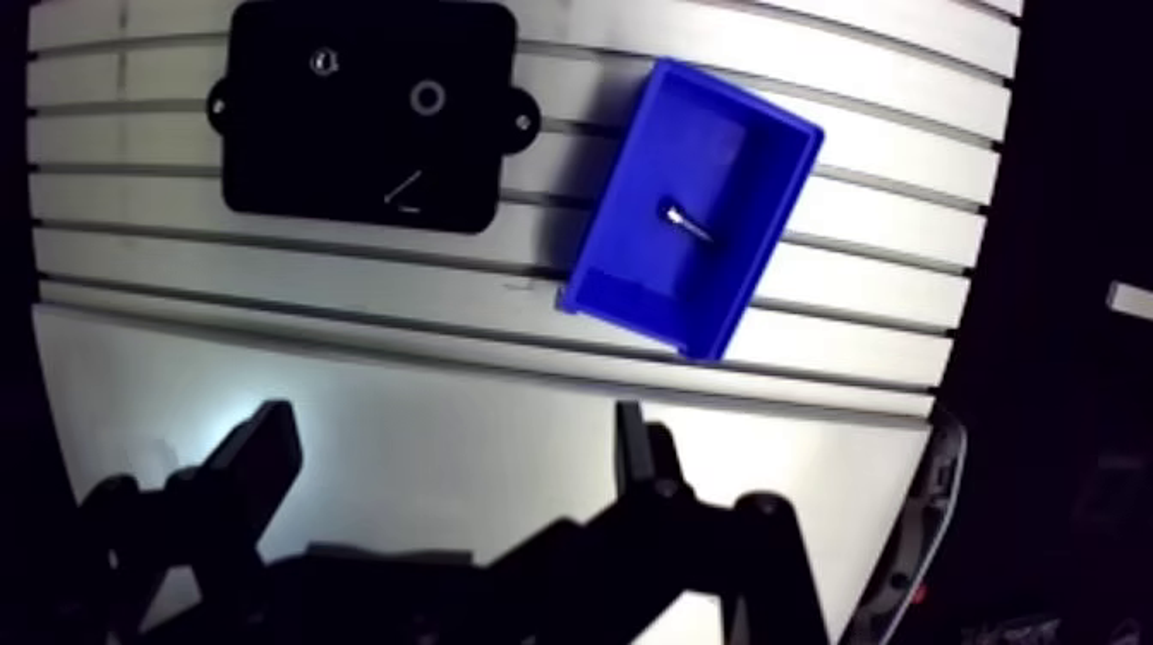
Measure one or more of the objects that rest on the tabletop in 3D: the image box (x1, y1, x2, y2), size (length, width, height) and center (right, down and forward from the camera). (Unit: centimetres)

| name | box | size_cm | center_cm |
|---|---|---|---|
| blue plastic bin | [559, 60, 824, 360] | [16.5, 10.0, 6.7] | [6.6, -6.7, 39.5] |

